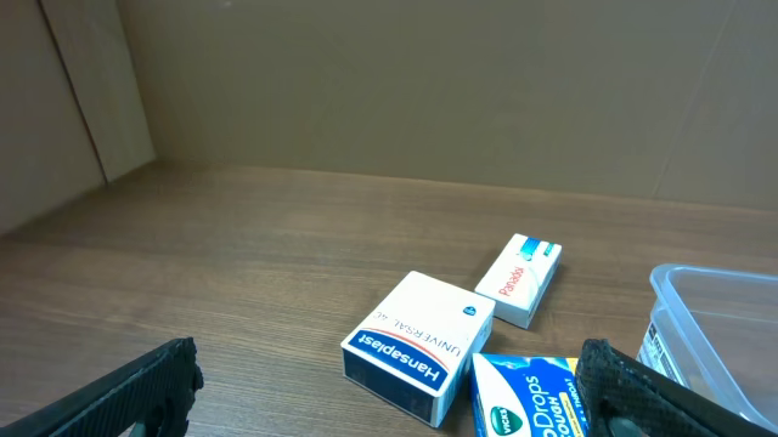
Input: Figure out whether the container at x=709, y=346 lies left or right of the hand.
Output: right
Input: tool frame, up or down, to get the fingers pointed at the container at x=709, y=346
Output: down
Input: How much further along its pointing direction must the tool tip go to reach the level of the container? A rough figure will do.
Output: ~7cm
